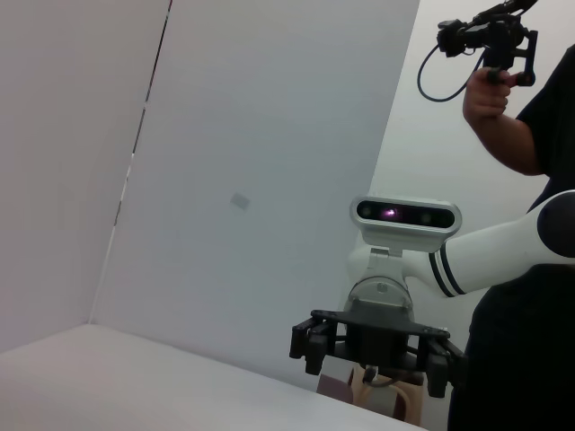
**For this image, determine the depth of the surface at column 208, row 356.
A. 341.2 centimeters
B. 91.1 centimeters
C. 176.3 centimeters**
B

**58 centimeters: is the person at column 520, row 151 farther than that from the camera?
A. Yes
B. No**
A

**Estimate the camera's range to the surface at column 181, row 147.
A. 90.5 centimeters
B. 140.7 centimeters
C. 218.7 centimeters**
A

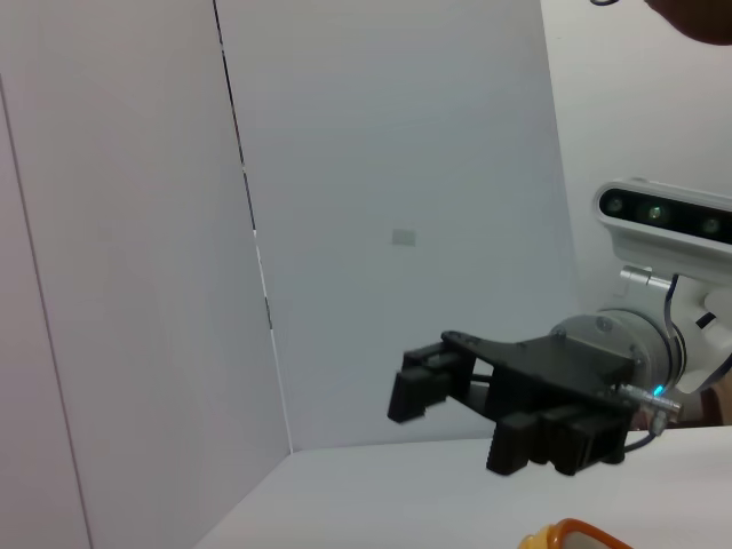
**For this image, determine the depth of the surface at column 405, row 114.
A. 40.1 centimeters
B. 83.9 centimeters
C. 368.4 centimeters
D. 175.8 centimeters**
B

**200 centimeters: is the surface at column 450, row 93 farther than that from the camera?
A. Yes
B. No**
B

**Estimate the camera's range to the surface at column 438, row 414.
A. 62.4 centimeters
B. 89.4 centimeters
C. 43.6 centimeters
D. 128.2 centimeters**
B

